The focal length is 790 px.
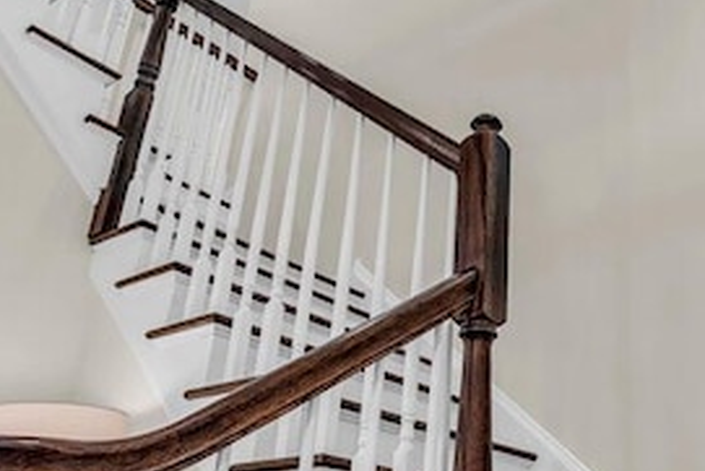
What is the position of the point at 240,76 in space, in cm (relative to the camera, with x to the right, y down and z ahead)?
(-39, -60, 322)

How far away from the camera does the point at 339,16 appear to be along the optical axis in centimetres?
444

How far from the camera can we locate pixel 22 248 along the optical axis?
281 cm

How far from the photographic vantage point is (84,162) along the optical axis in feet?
10.0

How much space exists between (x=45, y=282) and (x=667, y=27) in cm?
227

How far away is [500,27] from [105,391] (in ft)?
6.89

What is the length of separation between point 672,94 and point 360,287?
150 centimetres

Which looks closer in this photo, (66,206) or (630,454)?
(630,454)

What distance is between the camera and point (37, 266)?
2813mm

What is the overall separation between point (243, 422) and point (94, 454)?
204 millimetres

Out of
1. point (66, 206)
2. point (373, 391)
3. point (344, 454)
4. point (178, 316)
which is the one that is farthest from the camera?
point (66, 206)

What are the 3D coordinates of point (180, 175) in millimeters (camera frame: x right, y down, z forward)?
(-542, -196, 2896)

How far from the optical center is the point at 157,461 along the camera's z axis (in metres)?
1.03

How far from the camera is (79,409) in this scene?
2.26m

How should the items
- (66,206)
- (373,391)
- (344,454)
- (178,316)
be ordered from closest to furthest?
1. (373,391)
2. (344,454)
3. (178,316)
4. (66,206)

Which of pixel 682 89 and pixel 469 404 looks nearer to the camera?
pixel 469 404

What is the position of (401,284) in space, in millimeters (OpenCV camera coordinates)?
(223, 206, 3295)

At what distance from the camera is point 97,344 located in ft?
8.97

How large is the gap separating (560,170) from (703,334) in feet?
2.97

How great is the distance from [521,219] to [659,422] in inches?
39.2

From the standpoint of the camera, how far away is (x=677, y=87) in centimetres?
261

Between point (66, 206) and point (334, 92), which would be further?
point (66, 206)

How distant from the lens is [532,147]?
302 cm
